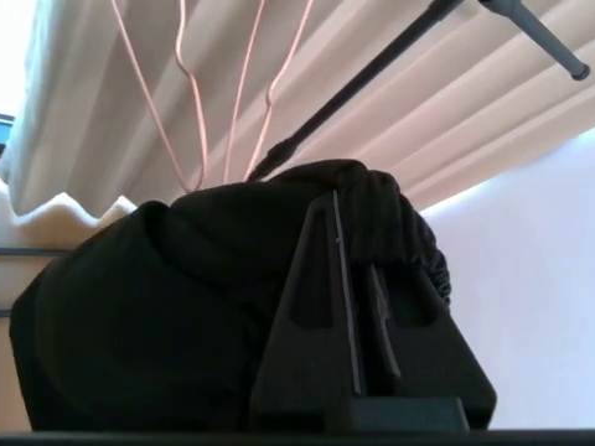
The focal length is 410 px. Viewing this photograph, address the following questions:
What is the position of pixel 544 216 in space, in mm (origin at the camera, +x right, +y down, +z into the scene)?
(817, -23, 1309)

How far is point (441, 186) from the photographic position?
1.508 m

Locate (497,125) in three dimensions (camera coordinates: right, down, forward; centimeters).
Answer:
(57.9, -28.3, 115.5)

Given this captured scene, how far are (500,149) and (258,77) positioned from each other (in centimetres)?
88.0

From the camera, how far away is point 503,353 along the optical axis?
54.00 inches

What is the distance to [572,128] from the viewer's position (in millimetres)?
1214

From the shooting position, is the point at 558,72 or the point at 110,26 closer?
the point at 110,26

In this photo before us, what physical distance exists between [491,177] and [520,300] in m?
0.447

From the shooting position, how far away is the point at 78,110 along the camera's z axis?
864 mm

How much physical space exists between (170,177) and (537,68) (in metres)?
0.965

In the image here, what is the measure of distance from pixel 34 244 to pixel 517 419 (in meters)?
1.595

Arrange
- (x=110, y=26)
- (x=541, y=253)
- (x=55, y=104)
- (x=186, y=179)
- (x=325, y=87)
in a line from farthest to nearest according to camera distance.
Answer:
(x=541, y=253)
(x=186, y=179)
(x=325, y=87)
(x=55, y=104)
(x=110, y=26)

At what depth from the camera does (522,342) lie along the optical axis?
1.326 meters

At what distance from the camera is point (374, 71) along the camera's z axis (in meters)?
0.545

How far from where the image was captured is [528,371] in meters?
1.303

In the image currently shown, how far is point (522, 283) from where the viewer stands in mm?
1344

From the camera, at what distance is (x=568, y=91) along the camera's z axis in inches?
40.94

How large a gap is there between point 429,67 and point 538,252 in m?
0.805

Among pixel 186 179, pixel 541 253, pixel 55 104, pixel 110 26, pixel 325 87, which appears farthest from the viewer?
pixel 541 253

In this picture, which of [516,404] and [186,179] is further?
[516,404]

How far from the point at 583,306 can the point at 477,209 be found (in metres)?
0.474

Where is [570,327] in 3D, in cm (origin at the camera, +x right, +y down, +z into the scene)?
(84.3, 32.4, 121.5)

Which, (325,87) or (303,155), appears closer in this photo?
(325,87)
